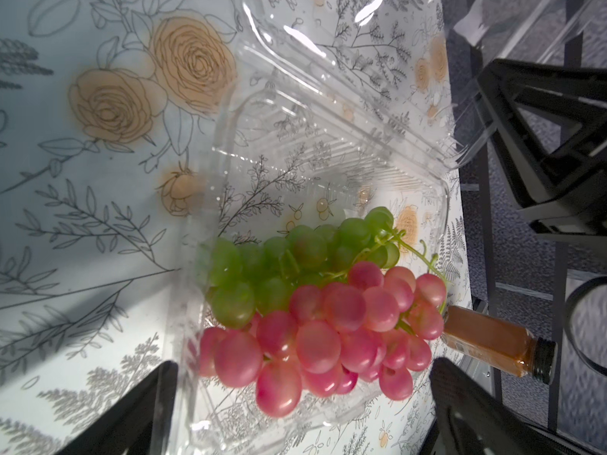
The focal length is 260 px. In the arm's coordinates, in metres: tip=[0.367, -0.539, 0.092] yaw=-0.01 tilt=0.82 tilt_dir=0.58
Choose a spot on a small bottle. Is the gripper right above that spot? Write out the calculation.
Small bottle: at (486, 337)
Where the gripper would land: (226, 317)
Error right in the picture: about 0.293 m
Error up in the picture: about -0.085 m
Picture right, in the arm's axes = (cos(yaw), sin(yaw)) = (cos(-0.01), sin(-0.01)) = (1.000, -0.010)
Picture up, in the arm's axes = (-sin(yaw), cos(yaw)) = (0.010, 1.000)
Move = error right * picture right + error up * picture up = 0.293 * (1.000, -0.010) + (-0.085) * (0.010, 1.000) = (0.292, -0.088) m
Target = tip + move = (0.367, -0.539) + (0.292, -0.088) = (0.659, -0.627) m
Distance to move = sqrt(0.292^2 + (-0.088)^2) = 0.305 m
Lined up (within 0.02 m)? 0.305 >= 0.02, so no
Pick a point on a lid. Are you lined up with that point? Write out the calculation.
Lid: at (547, 347)
Where the gripper would land: (226, 317)
Error right in the picture: about 0.300 m
Error up in the picture: about -0.078 m
Picture right, in the arm's axes = (cos(yaw), sin(yaw)) = (cos(-0.01), sin(-0.01)) = (1.000, -0.010)
Picture up, in the arm's axes = (-sin(yaw), cos(yaw)) = (0.010, 1.000)
Move = error right * picture right + error up * picture up = 0.300 * (1.000, -0.010) + (-0.078) * (0.010, 1.000) = (0.299, -0.081) m
Target = tip + move = (0.367, -0.539) + (0.299, -0.081) = (0.666, -0.620) m
Distance to move = sqrt(0.299^2 + (-0.081)^2) = 0.310 m
Lined up (within 0.02 m)? 0.310 >= 0.02, so no
